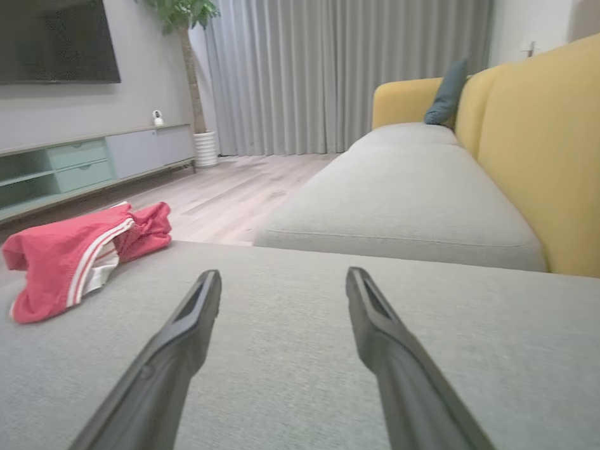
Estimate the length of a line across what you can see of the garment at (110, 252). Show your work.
Real size ≈ 22.0 cm
Opposite edges: (26, 276), (170, 237)
Apparent size = √((170 − 26)² + (276 − 237)²) = 149 px
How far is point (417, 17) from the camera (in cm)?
291.8
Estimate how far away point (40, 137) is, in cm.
217.9
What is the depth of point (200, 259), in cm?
47.1
